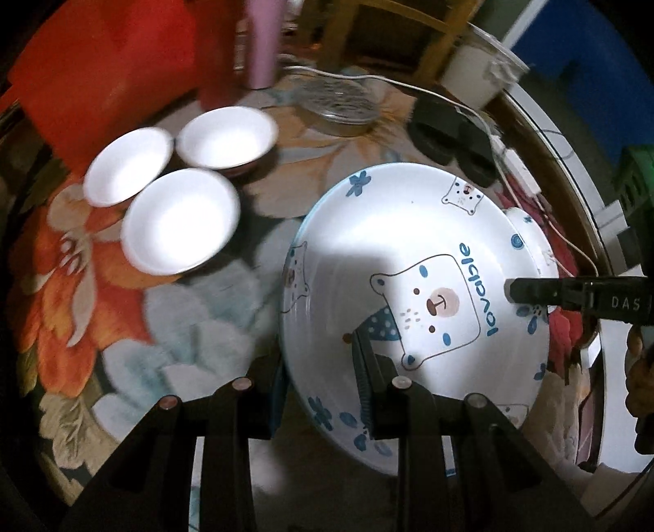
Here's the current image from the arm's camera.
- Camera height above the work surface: 23.6 centimeters
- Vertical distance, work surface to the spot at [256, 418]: 15.4 centimeters
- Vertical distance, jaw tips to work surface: 10.5 centimeters
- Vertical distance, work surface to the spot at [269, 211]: 0.0 centimeters
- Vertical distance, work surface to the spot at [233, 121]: 3.6 centimeters
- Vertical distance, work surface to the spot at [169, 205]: 2.8 centimeters
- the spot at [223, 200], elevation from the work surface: 4.1 centimeters
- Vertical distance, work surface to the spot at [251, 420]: 15.4 centimeters
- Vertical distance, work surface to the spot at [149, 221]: 3.1 centimeters
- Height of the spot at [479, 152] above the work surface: 4.1 centimeters
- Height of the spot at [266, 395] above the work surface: 14.9 centimeters
